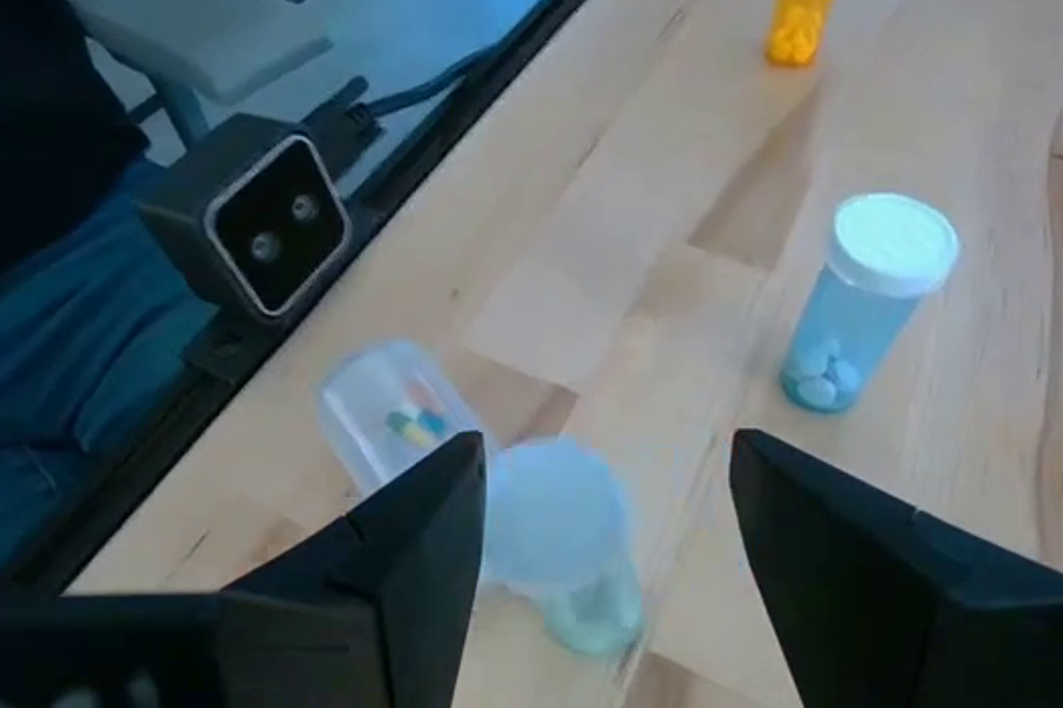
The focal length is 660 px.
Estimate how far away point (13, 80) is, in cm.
35.9
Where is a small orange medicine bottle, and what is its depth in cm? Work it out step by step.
Location: (794, 25)
Edges: (773, 15), (823, 24)
Apparent span = √((823 − 773)² + (24 − 15)²) = 51 px
Actual span ≈ 2.1 cm
Distance = focal length × actual span / apparent span = 660 × 2.1 / 51 = 27.2 cm
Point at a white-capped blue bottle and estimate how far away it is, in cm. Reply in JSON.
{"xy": [893, 248], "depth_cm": 14.3}
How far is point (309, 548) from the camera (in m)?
0.067
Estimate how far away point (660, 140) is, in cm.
26.0
